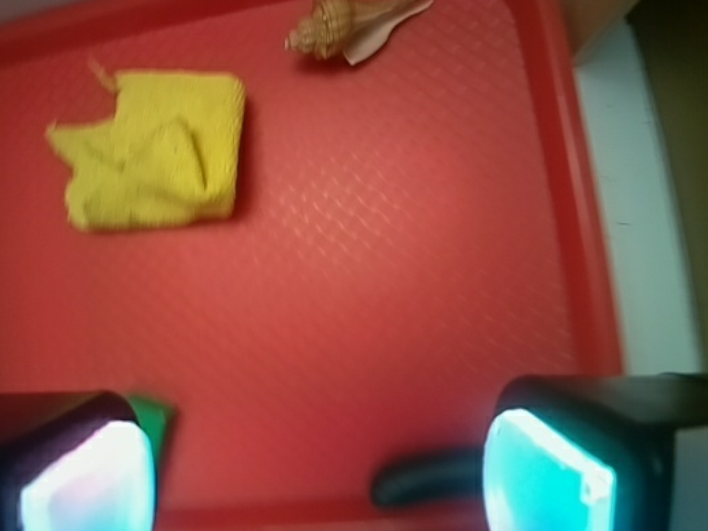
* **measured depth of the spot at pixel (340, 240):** 239 millimeters
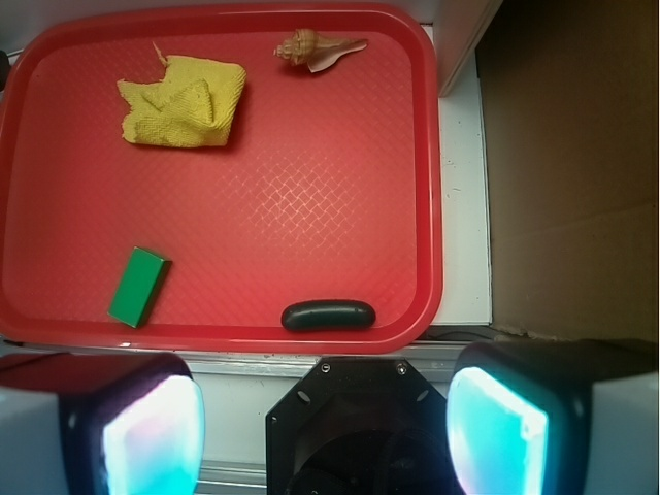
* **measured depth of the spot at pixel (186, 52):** 293 millimeters
